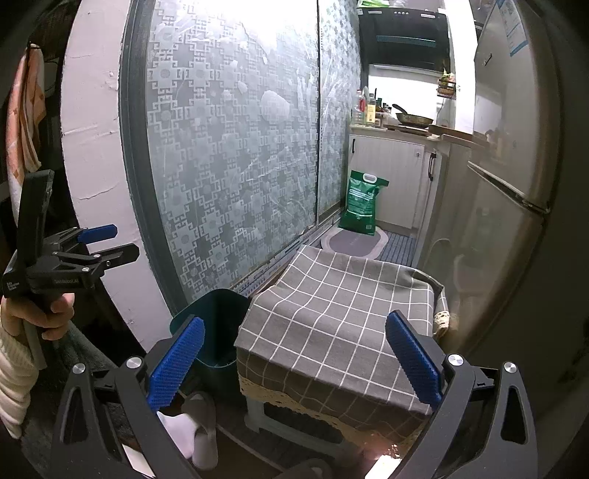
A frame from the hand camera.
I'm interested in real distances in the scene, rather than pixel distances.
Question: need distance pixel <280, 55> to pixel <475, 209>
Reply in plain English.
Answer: From pixel <280, 55> to pixel <475, 209> it is 872 mm.

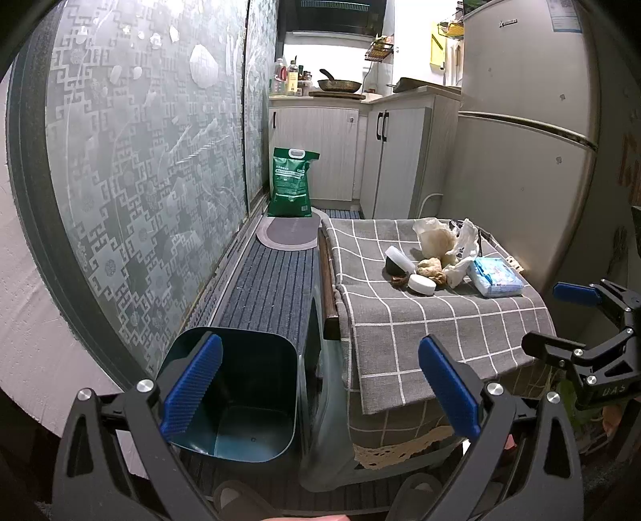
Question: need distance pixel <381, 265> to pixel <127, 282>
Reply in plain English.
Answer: From pixel <381, 265> to pixel <127, 282> it is 432 mm.

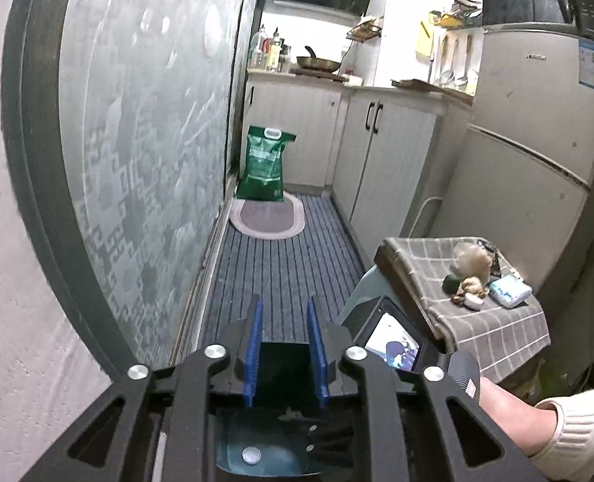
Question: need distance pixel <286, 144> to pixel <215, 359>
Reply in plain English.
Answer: From pixel <286, 144> to pixel <215, 359> it is 1488 mm.

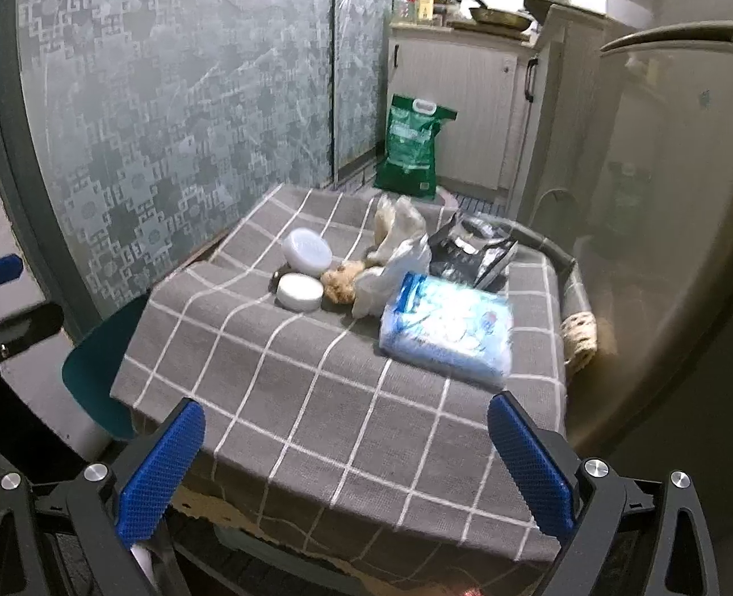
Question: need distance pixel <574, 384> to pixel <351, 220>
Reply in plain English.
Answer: From pixel <574, 384> to pixel <351, 220> it is 238 mm.

